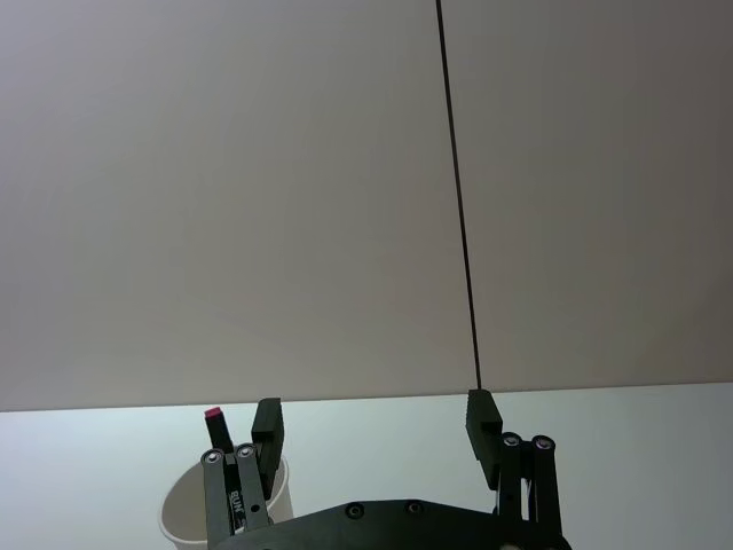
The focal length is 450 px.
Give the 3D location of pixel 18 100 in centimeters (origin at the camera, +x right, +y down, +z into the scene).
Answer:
(-39.0, -19.8, 50.6)

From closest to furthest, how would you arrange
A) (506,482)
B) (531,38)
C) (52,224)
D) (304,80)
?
1. (506,482)
2. (531,38)
3. (304,80)
4. (52,224)

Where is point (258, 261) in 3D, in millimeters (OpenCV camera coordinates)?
(-124, -16, 532)

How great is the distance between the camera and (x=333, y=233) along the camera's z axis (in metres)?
0.50

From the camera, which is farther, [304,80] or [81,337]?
[81,337]

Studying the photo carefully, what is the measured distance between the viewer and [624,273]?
464 mm

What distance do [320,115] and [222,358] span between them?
0.33m

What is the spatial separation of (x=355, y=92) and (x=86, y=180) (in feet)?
1.11

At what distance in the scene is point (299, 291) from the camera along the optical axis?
1.764 feet

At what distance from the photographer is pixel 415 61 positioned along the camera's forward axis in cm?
42.5

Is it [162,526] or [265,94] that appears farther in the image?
[265,94]

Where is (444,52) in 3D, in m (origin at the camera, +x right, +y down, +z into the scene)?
(0.076, -0.210, 0.422)

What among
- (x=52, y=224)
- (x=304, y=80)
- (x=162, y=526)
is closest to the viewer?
(x=162, y=526)

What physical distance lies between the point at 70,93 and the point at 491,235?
486 mm

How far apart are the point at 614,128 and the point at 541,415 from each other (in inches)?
12.00

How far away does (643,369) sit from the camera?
19.70 inches

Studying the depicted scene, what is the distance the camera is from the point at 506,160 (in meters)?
0.44

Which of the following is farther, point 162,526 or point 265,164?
point 265,164

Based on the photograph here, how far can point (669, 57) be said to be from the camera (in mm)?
387

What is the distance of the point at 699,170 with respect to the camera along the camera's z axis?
41.6cm

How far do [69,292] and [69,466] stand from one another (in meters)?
0.22

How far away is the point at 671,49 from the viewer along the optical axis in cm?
38.5

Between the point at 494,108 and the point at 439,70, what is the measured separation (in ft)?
0.21
